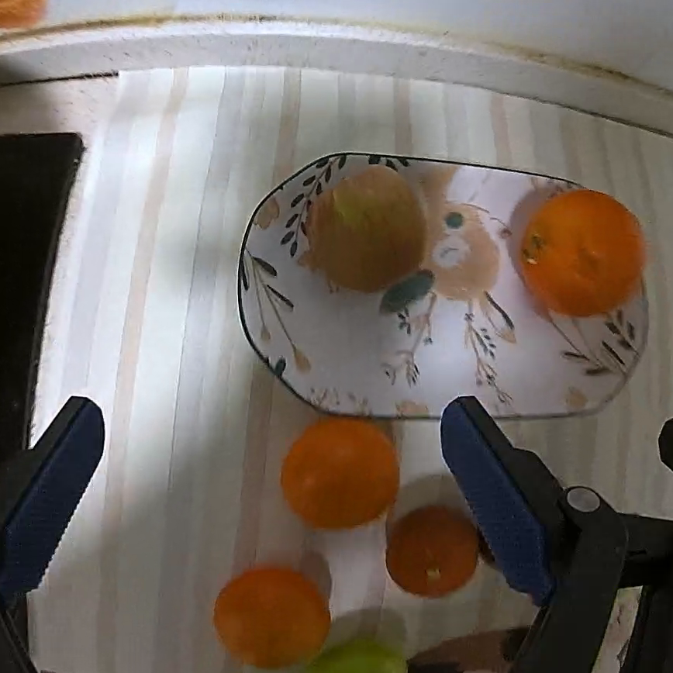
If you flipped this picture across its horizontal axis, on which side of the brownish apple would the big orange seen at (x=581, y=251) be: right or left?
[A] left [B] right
B
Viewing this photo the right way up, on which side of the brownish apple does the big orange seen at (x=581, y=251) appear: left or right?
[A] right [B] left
A
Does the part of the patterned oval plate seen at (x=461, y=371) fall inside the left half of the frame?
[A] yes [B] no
B
